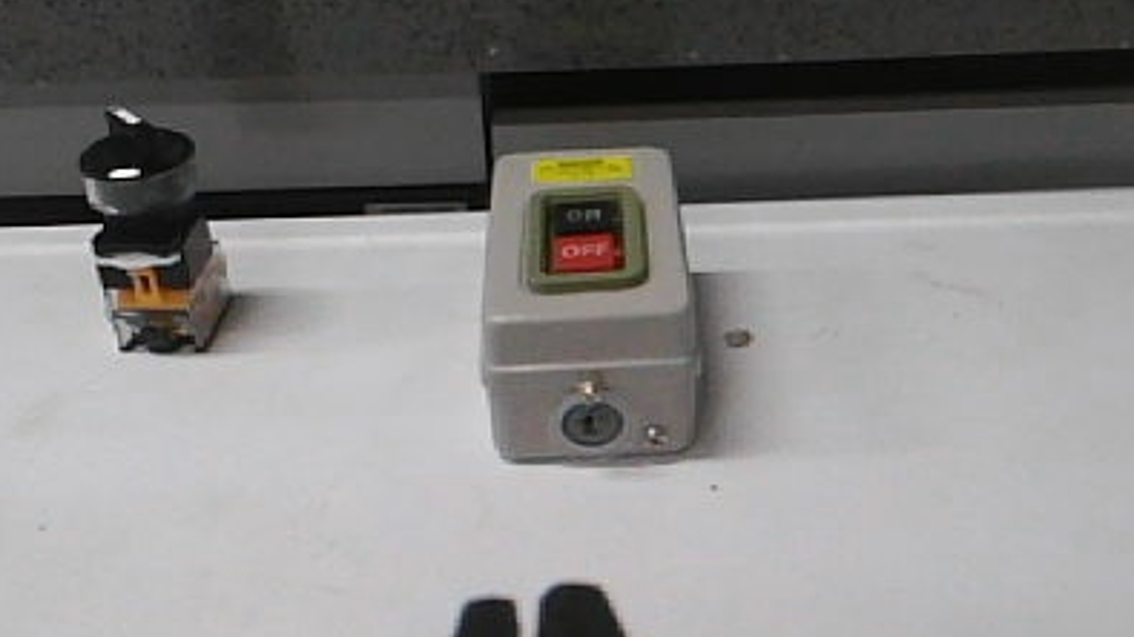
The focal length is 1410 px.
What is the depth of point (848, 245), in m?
0.485
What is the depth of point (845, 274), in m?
0.471
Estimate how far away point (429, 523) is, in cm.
37.7
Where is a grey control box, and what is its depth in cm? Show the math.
Location: (587, 288)
Endpoints: (484, 308), (693, 301)
Span in the image = √((693 − 484)² + (308 − 301)²) = 209 px
Real span ≈ 5.5 cm
Depth = focal length × real span / span in the image = 1410 × 5.5 / 209 = 37.1 cm
